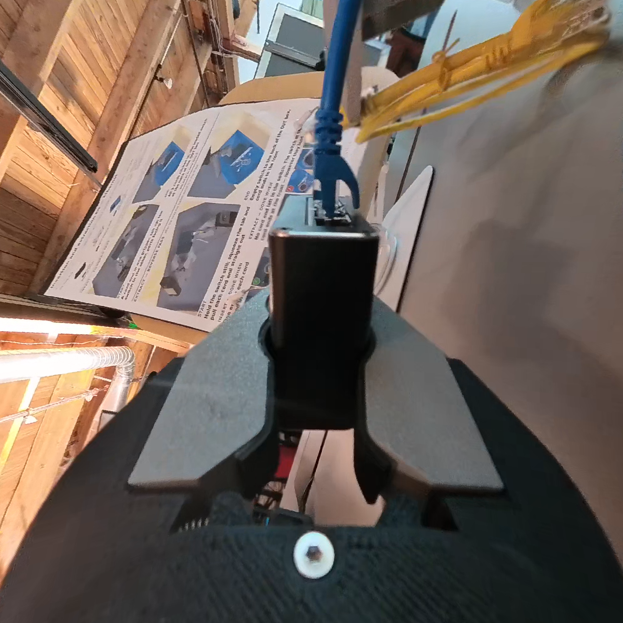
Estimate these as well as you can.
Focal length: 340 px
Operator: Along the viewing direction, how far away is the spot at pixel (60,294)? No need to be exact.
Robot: It's 18 in away.
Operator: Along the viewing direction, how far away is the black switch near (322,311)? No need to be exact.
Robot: It's 4 in away.
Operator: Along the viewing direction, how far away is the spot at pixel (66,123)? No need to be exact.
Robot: It's 138 in away.
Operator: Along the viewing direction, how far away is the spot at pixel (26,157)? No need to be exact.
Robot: It's 124 in away.
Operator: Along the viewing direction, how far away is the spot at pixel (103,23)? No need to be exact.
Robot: It's 140 in away.
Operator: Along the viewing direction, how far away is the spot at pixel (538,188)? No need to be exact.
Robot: It's 7 in away.
